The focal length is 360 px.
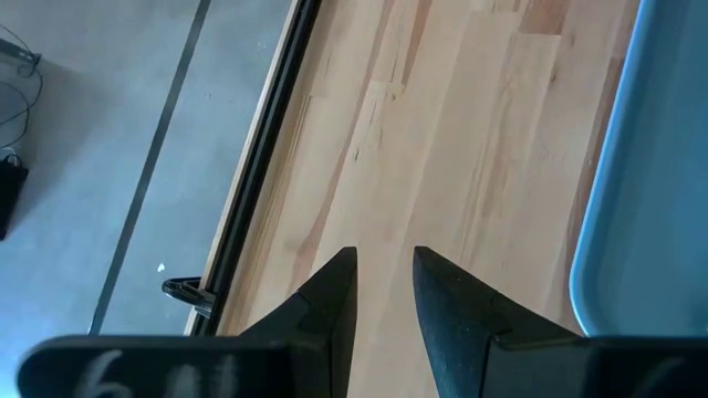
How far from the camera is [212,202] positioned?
154.7 centimetres

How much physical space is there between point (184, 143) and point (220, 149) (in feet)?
0.749

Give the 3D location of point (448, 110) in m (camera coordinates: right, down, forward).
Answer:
(0.094, -0.094, 0.366)

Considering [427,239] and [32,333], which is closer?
[427,239]

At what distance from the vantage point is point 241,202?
426 millimetres

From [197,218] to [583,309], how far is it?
155.9cm

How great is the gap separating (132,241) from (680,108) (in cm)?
195.0

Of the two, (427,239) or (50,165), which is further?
(50,165)

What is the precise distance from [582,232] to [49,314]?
2.404 meters

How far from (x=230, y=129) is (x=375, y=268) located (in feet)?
4.583

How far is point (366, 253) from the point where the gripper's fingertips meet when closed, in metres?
0.265

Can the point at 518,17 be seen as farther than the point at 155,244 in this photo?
No

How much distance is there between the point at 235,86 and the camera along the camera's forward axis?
5.276 feet

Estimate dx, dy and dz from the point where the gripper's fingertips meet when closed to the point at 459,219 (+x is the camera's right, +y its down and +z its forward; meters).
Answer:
(0.089, -0.003, 0.234)

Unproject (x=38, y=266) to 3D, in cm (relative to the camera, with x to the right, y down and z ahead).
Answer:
(-172.1, 35.0, 191.5)

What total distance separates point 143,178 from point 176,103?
0.400 meters

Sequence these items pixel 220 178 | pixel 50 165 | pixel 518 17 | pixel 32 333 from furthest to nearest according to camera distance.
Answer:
pixel 50 165, pixel 32 333, pixel 220 178, pixel 518 17

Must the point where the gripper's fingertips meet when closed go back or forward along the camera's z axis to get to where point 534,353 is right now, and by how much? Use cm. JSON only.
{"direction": "back", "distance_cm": 6.3}

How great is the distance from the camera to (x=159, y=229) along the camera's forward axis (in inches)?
64.41

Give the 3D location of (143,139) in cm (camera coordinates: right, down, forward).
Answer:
(-106.5, -31.2, 177.5)

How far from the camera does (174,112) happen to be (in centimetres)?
172.4

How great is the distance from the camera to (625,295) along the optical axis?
285 millimetres

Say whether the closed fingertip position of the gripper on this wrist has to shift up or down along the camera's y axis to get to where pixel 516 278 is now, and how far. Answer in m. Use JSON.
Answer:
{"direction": "down", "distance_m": 0.048}

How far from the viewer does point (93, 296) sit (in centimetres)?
172.8

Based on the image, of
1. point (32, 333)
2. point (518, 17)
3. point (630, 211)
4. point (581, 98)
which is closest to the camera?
point (630, 211)

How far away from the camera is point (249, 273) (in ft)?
1.374

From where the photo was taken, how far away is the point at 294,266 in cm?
39.9
